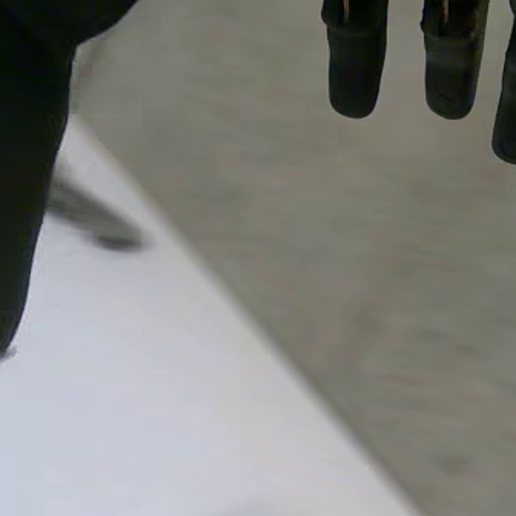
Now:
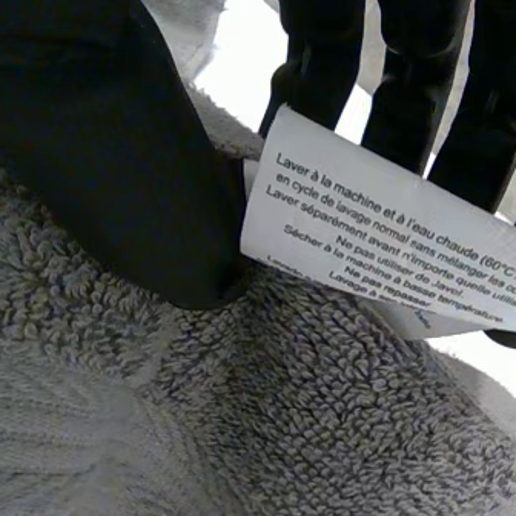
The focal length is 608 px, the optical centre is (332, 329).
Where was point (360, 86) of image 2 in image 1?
[326, 410]
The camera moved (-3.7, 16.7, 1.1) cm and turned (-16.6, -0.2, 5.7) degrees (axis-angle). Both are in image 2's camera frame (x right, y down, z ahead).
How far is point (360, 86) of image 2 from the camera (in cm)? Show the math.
In image 1: (326, 410)
Lens distortion: small
Without the rotation = (326, 410) rotated by (16.6, 0.2, -5.7) degrees = (327, 233)
Parallax in y = 233 - 86 = 147 px
Pixels from centre = 233 - 329 = -96 px
Depth = (focal length * move down - pixels from centre * move ahead) / parallax = (608 * 16.7 - (-96) * 1.1) / 147 = (10153.6 - (-105.6)) / 147 = 10259.2 / 147 = 69.8 cm
